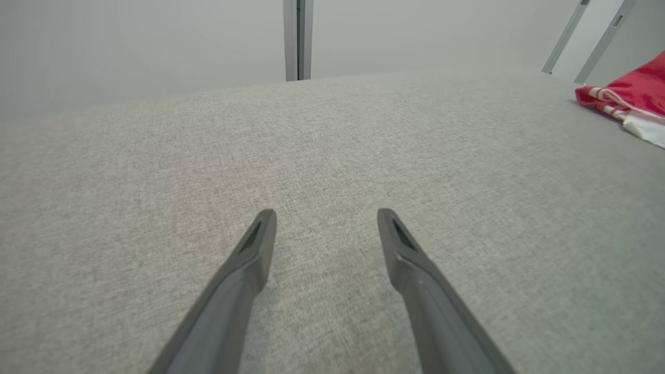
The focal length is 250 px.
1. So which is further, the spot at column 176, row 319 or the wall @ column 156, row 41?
wall @ column 156, row 41
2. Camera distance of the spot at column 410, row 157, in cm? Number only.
17.6
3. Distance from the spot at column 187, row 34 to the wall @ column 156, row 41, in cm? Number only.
5.3
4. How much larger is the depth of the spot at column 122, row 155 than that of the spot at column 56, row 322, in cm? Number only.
7.3
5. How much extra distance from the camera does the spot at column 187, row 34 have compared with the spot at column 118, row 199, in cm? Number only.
30.9
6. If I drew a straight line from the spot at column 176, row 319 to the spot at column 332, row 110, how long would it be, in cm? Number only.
19.0
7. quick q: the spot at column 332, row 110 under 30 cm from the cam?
yes
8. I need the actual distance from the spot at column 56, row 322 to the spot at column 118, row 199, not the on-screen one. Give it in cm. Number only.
6.4
